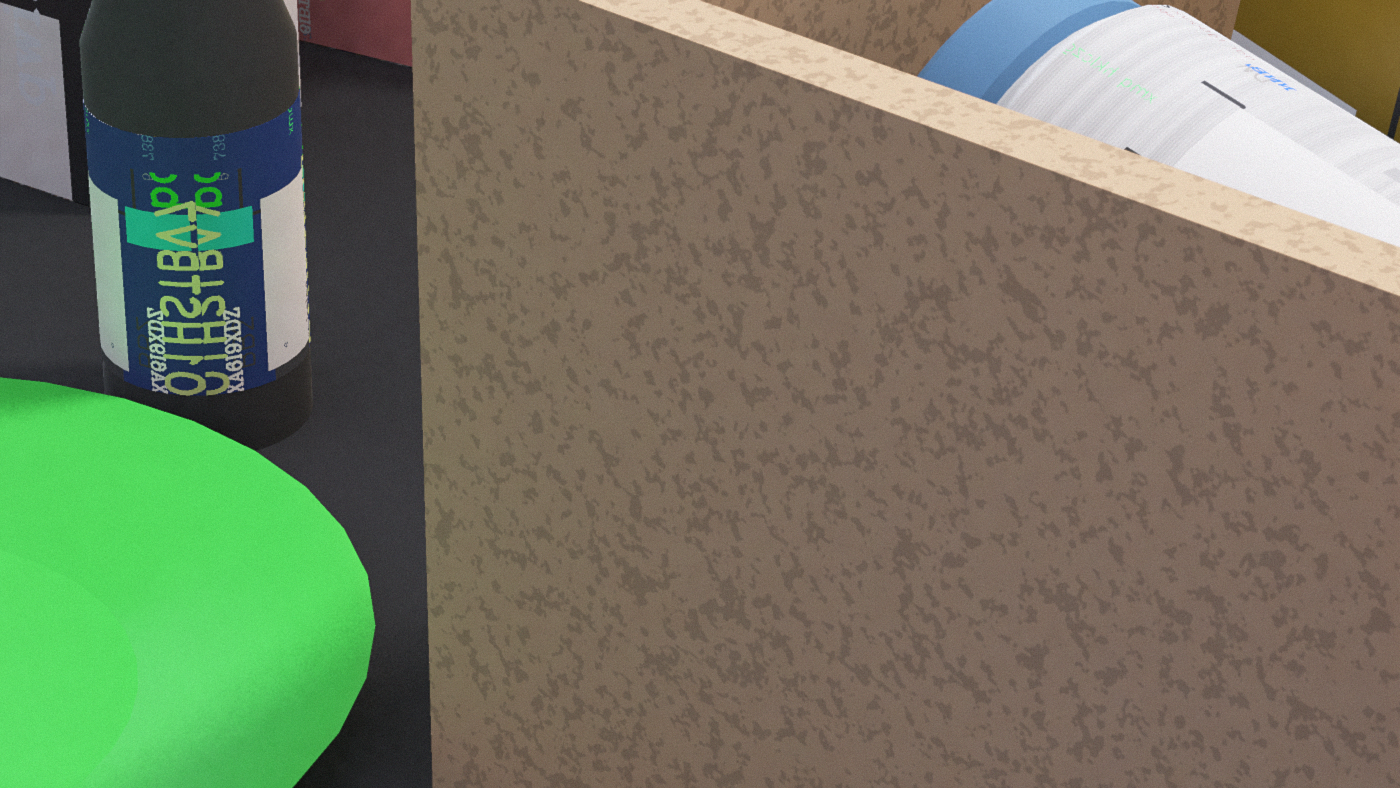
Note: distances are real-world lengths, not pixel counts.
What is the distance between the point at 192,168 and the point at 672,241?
203 millimetres

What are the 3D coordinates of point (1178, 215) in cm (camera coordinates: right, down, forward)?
(6.7, -2.5, 56.1)

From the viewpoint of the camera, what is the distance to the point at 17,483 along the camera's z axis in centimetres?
81.1

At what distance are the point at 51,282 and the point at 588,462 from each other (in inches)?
11.01

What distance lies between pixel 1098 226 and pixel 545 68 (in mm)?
107

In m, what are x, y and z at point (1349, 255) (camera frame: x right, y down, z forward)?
(0.089, -0.019, 0.551)

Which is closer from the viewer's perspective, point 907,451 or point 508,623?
point 907,451

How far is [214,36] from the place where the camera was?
0.799 metres

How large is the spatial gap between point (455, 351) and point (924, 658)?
0.102 meters

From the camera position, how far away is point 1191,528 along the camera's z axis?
581 millimetres

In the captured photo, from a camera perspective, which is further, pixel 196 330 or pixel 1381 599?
pixel 196 330

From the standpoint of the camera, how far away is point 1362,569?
56.2 centimetres

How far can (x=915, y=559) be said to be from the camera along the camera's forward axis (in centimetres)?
62.1

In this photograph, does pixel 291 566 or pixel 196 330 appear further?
pixel 196 330

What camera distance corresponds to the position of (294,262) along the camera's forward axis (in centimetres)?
83.4

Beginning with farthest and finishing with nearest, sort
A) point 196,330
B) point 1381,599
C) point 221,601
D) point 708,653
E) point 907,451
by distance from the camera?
1. point 196,330
2. point 221,601
3. point 708,653
4. point 907,451
5. point 1381,599

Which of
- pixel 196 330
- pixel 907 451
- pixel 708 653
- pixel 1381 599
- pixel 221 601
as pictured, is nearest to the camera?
pixel 1381 599

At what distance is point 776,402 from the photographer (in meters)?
0.629

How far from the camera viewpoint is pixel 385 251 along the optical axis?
925 millimetres

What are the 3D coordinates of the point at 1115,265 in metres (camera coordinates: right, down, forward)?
(0.059, -0.018, 0.572)

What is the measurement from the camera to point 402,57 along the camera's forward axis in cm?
101.3

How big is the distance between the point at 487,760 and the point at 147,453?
5.38 inches

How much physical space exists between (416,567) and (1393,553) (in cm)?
28.9
